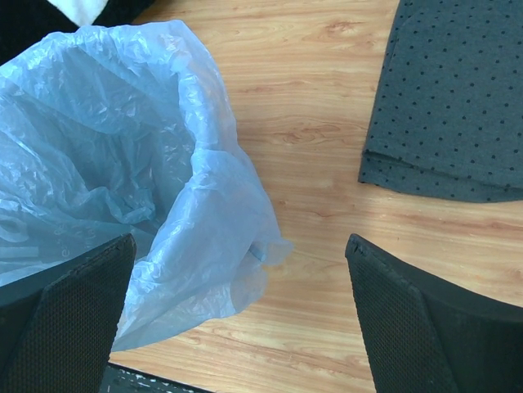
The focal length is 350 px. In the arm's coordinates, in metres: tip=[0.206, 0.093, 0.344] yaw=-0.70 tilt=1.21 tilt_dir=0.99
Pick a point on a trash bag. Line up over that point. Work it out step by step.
Trash bag: at (99, 155)
Spot straight below the gripper: (322, 288)
Offset right in the picture ~ -0.226 m
Offset up in the picture ~ 0.139 m
Picture right, in the arm's axes = (cos(yaw), sin(yaw)) = (cos(-0.70), sin(-0.70)) = (0.765, -0.644)
Picture up, in the arm's axes = (-sin(yaw), cos(yaw)) = (0.644, 0.765)
Move = offset right * picture right + offset up * picture up = -0.226 * (0.765, -0.644) + 0.139 * (0.644, 0.765) = (-0.083, 0.252) m
Target = tip + move = (0.206, 0.093) + (-0.083, 0.252) = (0.123, 0.345) m
Length of the move = sqrt((-0.083)**2 + 0.252**2) = 0.265 m
Lined up to begin with (within 0.02 m)? 0.265 >= 0.02, so no
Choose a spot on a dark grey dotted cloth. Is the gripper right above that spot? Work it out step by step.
Dark grey dotted cloth: at (469, 142)
Spot straight below the gripper: (322, 288)
Offset right in the picture ~ 0.190 m
Offset up in the picture ~ 0.168 m
Picture right, in the arm's axes = (cos(yaw), sin(yaw)) = (cos(-0.70), sin(-0.70)) = (0.765, -0.644)
Picture up, in the arm's axes = (-sin(yaw), cos(yaw)) = (0.644, 0.765)
Move = offset right * picture right + offset up * picture up = 0.190 * (0.765, -0.644) + 0.168 * (0.644, 0.765) = (0.254, 0.006) m
Target = tip + move = (0.206, 0.093) + (0.254, 0.006) = (0.460, 0.099) m
Length of the move = sqrt(0.254**2 + 0.006**2) = 0.254 m
Lined up (within 0.02 m)? 0.254 >= 0.02, so no
